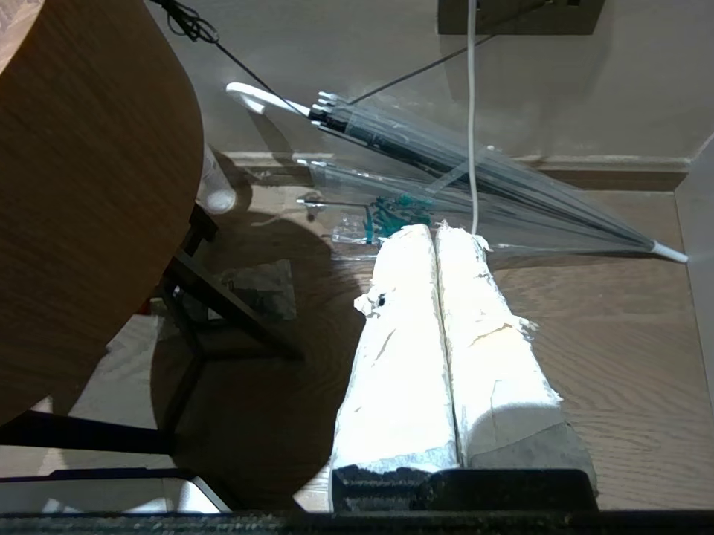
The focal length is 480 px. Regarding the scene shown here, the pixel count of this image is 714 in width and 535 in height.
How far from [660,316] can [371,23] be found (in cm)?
58.4

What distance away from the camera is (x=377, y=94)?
64.7 centimetres

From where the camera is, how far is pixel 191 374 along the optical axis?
2.408 feet

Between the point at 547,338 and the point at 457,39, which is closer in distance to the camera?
the point at 457,39

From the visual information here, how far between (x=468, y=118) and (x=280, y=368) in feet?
1.510

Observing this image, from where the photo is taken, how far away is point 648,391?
65.7cm

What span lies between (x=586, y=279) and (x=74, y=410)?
825 millimetres

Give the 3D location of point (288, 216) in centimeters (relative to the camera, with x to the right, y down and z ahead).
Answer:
(-11.9, -8.8, 84.9)

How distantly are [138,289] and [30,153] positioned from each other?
11.4 centimetres

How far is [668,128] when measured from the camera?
25.52 inches

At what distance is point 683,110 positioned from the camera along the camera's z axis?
0.611 meters

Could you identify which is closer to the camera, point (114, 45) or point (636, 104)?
point (114, 45)

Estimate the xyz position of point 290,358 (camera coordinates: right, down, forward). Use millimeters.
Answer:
(-99, 137, 724)

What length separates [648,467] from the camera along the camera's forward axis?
62.1 centimetres

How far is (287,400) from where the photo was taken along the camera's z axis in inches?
28.15

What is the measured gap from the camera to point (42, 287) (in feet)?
0.838

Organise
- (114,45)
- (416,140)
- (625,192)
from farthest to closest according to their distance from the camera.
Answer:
(625,192)
(416,140)
(114,45)
